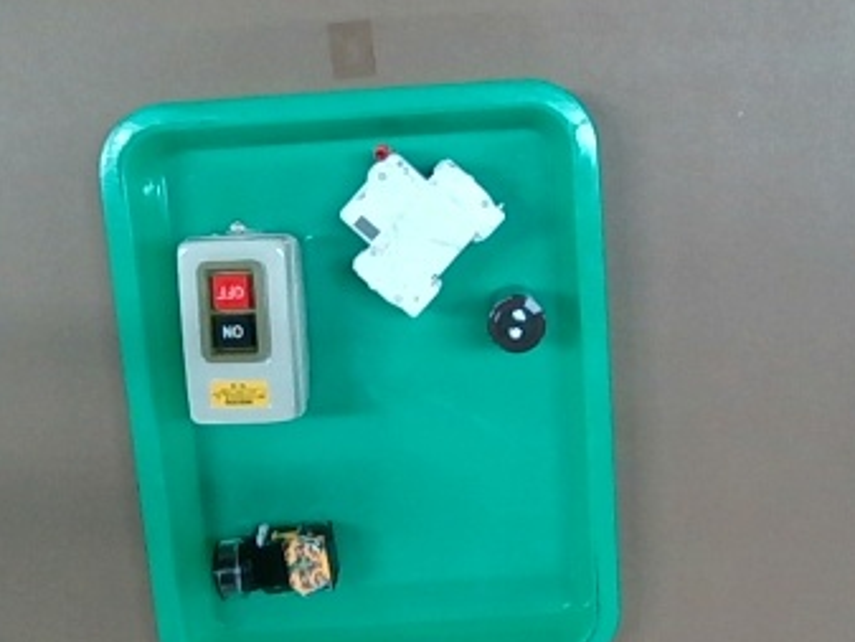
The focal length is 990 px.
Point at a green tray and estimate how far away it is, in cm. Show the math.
Location: (435, 544)
Opposite edges: (128, 401), (609, 371)
Size in the image = √((609 - 128)² + (401 - 371)²) = 482 px
Actual size ≈ 26.1 cm
Distance from the camera = focal length × actual size / size in the image = 990 × 26.1 / 482 = 53.6 cm
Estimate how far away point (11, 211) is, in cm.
54.5
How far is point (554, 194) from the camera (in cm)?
54.2
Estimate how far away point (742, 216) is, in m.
0.547
